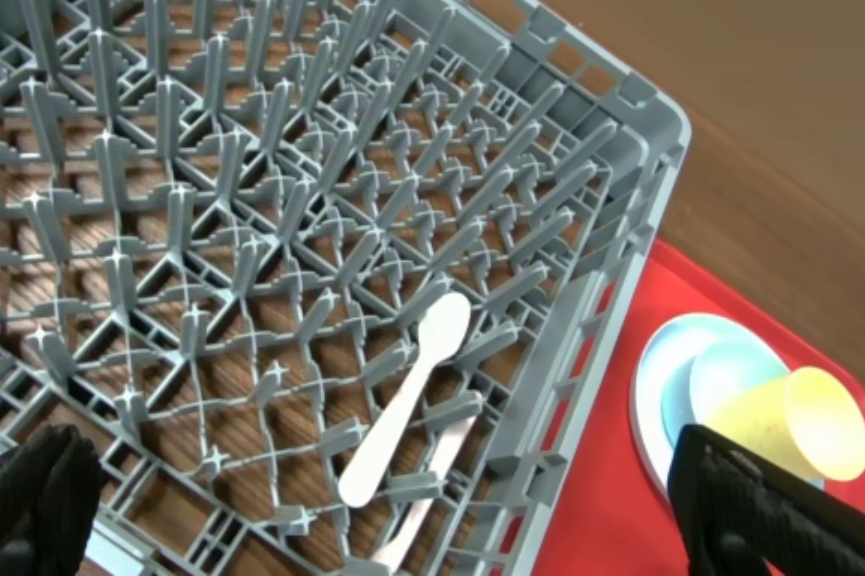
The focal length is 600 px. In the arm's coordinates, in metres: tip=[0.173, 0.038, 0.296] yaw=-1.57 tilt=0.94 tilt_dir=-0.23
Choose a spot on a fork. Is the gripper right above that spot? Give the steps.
Fork: at (443, 462)
Going straight down, the gripper lands at: (228, 509)
Gap right in the image: about 0.125 m
Gap up in the image: about 0.029 m
Image right, in the arm's axes = (cos(yaw), sin(yaw)) = (cos(-1.57), sin(-1.57)) = (0.001, -1.000)
Image up, in the arm's axes = (-sin(yaw), cos(yaw)) = (1.000, 0.001)
Move = gap right * image right + gap up * image up = 0.125 * (0.001, -1.000) + 0.029 * (1.000, 0.001) = (0.029, -0.125) m
New position = tip + move = (0.173, 0.038) + (0.029, -0.125) = (0.202, -0.087) m
Length of the move = sqrt(0.029^2 + (-0.125)^2) = 0.128 m
Lined up (within 0.02 m)? 0.128 >= 0.02, so no
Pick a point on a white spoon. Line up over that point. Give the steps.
White spoon: at (412, 396)
Going straight down, the gripper lands at: (228, 509)
Gap right in the image: about 0.104 m
Gap up in the image: about 0.068 m
Image right, in the arm's axes = (cos(yaw), sin(yaw)) = (cos(-1.57), sin(-1.57)) = (0.001, -1.000)
Image up, in the arm's axes = (-sin(yaw), cos(yaw)) = (1.000, 0.001)
Move = gap right * image right + gap up * image up = 0.104 * (0.001, -1.000) + 0.068 * (1.000, 0.001) = (0.068, -0.104) m
New position = tip + move = (0.173, 0.038) + (0.068, -0.104) = (0.241, -0.066) m
Length of the move = sqrt(0.068^2 + (-0.104)^2) = 0.124 m
Already lined up (within 0.02 m)? 0.124 >= 0.02, so no
